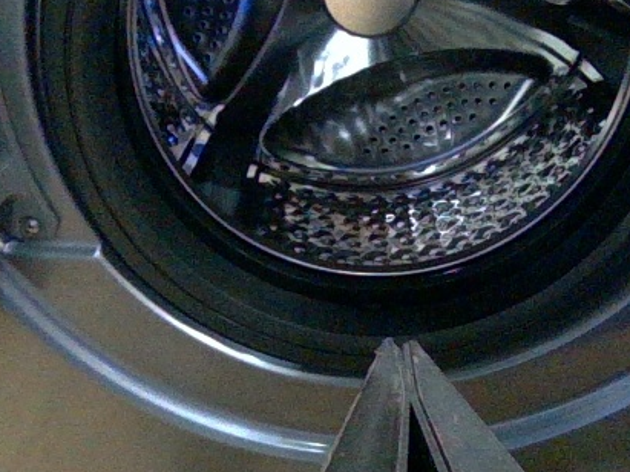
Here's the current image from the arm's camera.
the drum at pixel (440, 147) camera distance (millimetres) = 840
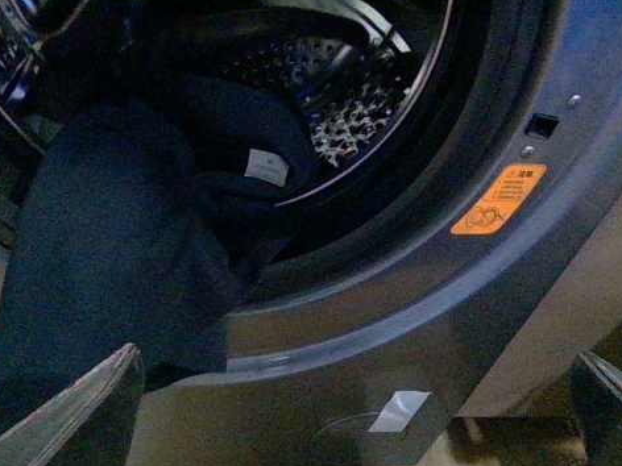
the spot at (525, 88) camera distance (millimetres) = 317
